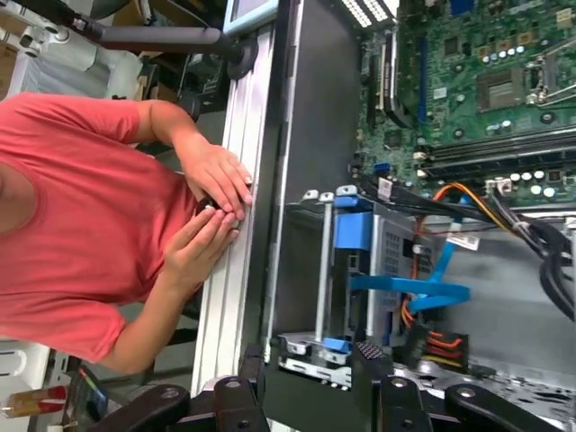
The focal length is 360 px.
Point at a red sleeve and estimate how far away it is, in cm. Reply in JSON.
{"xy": [83, 328], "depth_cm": 68.7}
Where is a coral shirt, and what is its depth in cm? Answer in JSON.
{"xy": [85, 256], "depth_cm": 70.9}
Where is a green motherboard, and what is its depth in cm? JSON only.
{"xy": [482, 92], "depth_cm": 36.0}
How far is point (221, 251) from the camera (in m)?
0.59
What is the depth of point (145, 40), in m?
0.62
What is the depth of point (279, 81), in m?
0.33
